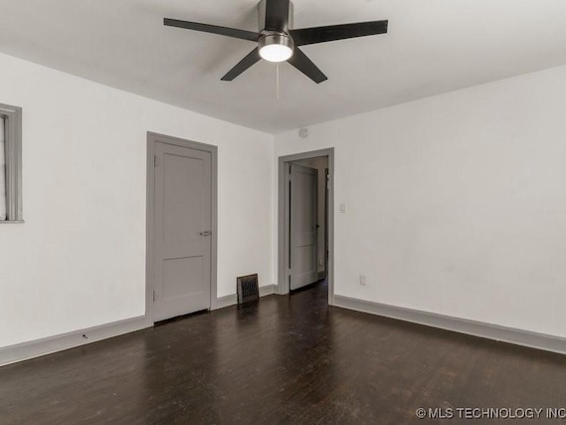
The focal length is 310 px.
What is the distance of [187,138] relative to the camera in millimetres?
3873

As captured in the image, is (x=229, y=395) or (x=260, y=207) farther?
(x=260, y=207)

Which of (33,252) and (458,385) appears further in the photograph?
(33,252)

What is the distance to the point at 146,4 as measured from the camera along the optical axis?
1957 millimetres

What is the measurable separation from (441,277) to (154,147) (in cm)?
354

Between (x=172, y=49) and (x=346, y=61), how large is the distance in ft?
4.76

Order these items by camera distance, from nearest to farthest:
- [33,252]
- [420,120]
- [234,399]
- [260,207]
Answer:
[234,399]
[33,252]
[420,120]
[260,207]

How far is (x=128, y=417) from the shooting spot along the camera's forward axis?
1877 mm

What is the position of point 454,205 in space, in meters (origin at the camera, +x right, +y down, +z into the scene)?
(1.84, -0.07, 3.34)

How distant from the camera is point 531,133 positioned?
2912 millimetres

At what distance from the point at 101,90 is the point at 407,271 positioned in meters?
3.87

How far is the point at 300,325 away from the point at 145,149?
2.64m

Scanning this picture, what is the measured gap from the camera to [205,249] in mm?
4051

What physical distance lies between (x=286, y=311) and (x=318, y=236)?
1961mm

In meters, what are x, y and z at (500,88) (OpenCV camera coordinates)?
(2.14, -1.22, 3.06)

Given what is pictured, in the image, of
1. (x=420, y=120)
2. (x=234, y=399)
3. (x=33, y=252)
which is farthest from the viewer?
(x=420, y=120)

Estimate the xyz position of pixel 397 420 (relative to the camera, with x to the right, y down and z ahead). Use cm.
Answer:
(69, 126, 187)

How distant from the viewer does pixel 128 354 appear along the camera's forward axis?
2.73 m

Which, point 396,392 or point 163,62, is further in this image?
point 163,62

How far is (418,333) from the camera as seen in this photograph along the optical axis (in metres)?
3.24

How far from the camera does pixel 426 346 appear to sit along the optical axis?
291 centimetres

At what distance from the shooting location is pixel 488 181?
10.3 ft

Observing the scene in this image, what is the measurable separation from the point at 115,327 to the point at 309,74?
3071mm
